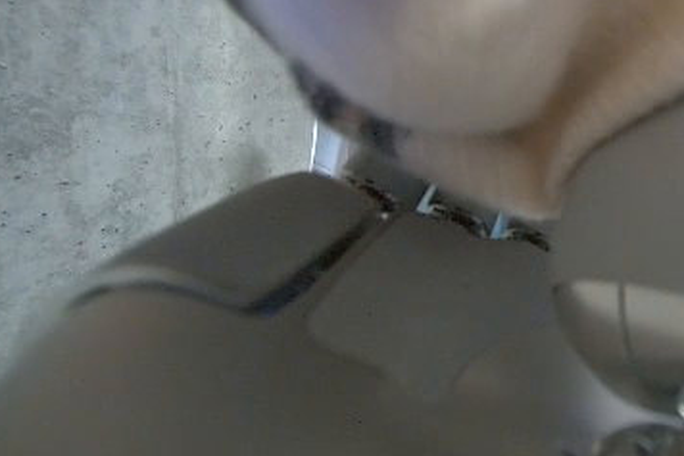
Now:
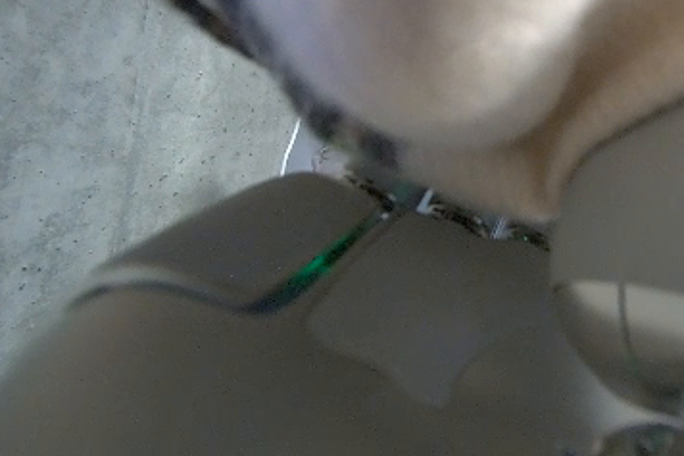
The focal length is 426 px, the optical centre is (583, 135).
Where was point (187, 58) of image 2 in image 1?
[208, 27]
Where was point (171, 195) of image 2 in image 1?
[218, 160]
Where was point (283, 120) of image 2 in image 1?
hidden
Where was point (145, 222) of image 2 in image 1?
[198, 185]
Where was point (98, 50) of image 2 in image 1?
[127, 23]
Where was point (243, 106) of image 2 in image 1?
[268, 73]
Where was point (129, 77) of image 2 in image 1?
[160, 48]
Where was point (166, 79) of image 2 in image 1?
[193, 49]
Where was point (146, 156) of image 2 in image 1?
[189, 124]
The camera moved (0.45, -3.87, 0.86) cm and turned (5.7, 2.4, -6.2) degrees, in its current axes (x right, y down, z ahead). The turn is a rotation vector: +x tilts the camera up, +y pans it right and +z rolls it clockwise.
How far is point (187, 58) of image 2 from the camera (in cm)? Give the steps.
Same point in image 1: (208, 27)
Lens distortion: small, but non-square pixels can throw off triangulation
Depth ≈ 54.4 cm
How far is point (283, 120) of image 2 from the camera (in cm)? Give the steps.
Same point in image 1: hidden, so can't triangulate
Depth ≈ 76.8 cm
